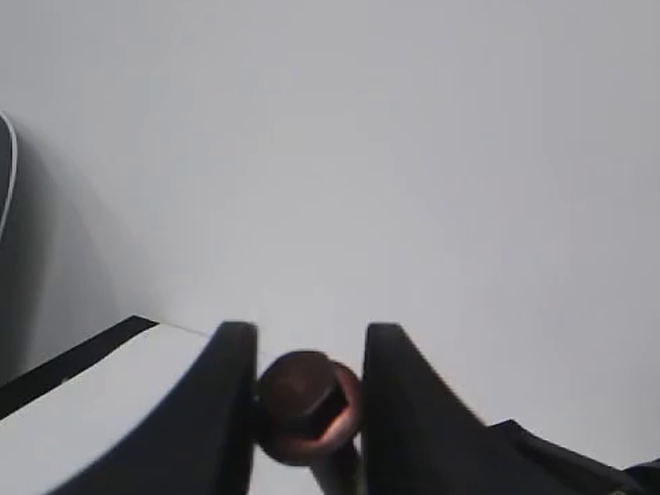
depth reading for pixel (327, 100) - 65.4 cm.
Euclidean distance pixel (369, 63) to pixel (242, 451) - 55.7 cm.
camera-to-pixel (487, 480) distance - 7.4 cm.
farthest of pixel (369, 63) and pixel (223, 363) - Pixel (369, 63).
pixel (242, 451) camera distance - 10.6 cm.
